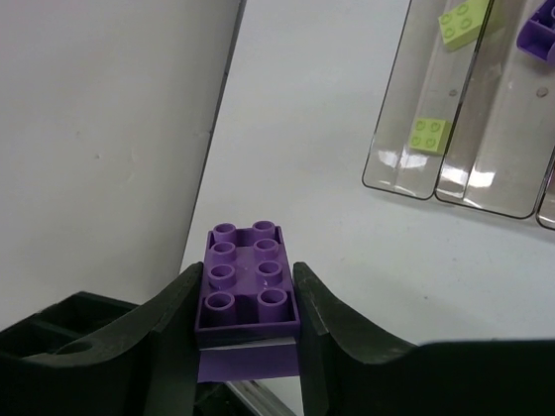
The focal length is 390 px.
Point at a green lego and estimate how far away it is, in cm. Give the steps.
Pixel: (462, 24)
Opposite edges: (459, 6), (477, 37)
Size in the image = √((477 - 459)² + (37 - 6)²) = 36 px
Physical size ≈ 3.6 cm
Depth = focal length · physical size / size in the image = 390 · 3.6 / 36 = 39.0 cm
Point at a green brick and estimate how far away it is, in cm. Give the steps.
Pixel: (431, 133)
Opposite edges: (413, 130), (447, 140)
Size in the image = √((447 - 413)² + (140 - 130)²) = 35 px
Physical size ≈ 3.5 cm
Depth = focal length · physical size / size in the image = 390 · 3.5 / 35 = 39.0 cm
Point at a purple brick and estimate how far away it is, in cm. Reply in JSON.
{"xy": [248, 299], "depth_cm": 12.4}
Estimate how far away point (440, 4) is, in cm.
41.4
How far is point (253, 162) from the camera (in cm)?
62.4
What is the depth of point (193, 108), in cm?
77.5
